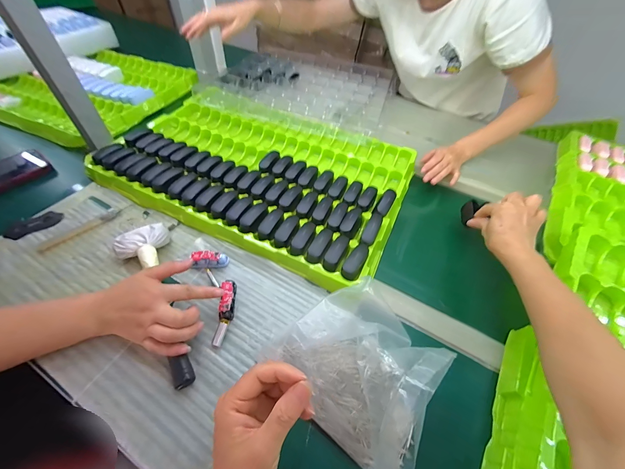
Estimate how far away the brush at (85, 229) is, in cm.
45.7
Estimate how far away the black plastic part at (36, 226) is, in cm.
45.9
